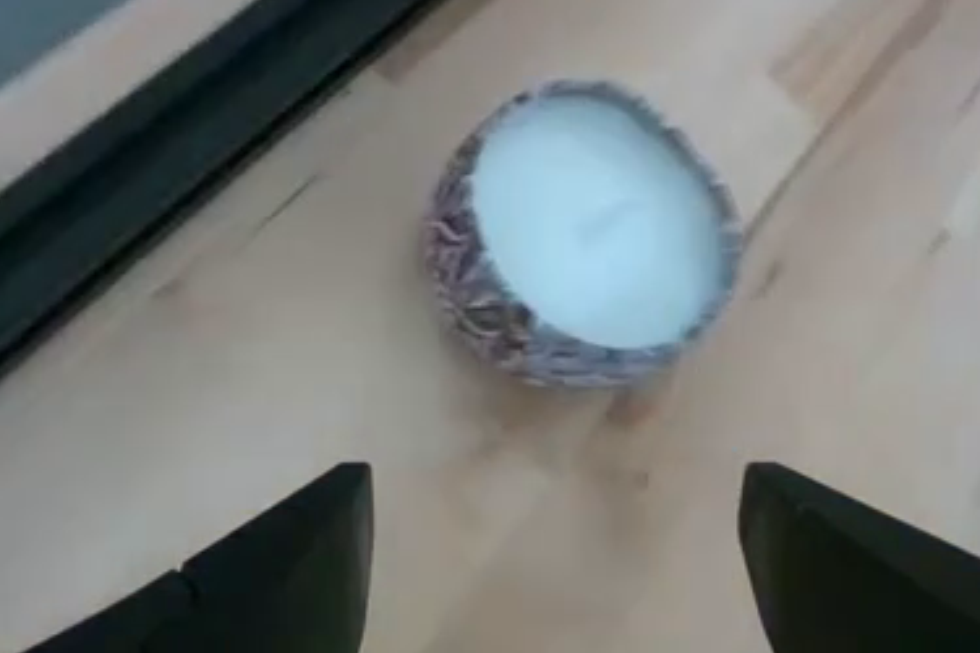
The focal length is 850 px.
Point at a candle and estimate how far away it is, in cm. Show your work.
Location: (581, 244)
Edge pixels: (471, 137), (684, 349)
Apparent size = √((684 − 471)² + (349 − 137)²) = 301 px
Actual size ≈ 5.9 cm
Distance = focal length × actual size / apparent size = 850 × 5.9 / 301 = 16.7 cm
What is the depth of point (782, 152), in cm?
23.1
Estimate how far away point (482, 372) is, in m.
0.19
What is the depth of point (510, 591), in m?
0.18
